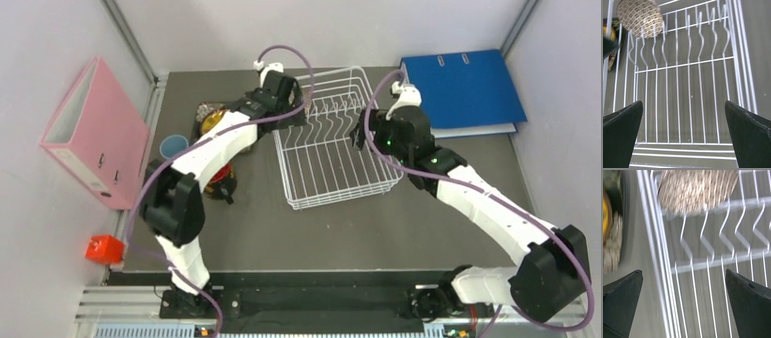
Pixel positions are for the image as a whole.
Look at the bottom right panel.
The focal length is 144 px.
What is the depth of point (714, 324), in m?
0.304
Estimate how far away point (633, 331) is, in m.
0.294
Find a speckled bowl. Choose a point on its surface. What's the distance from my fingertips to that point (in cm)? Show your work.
Where the fingertips would meet: at (683, 273), depth ≈ 14.9 cm
Speckled bowl: at (696, 187), depth ≈ 23.1 cm
Ahead = object depth - fingertip depth = 23.1 - 14.9 = 8.2 cm
Right of the fingertips ≈ 2.2 cm
Down from the fingertips ≈ -12.9 cm
Straight-line distance = √(ahead² + right² + down²) = √(8.2² + 2.2² + (-12.9)²) = 15.4 cm
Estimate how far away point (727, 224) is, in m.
0.293
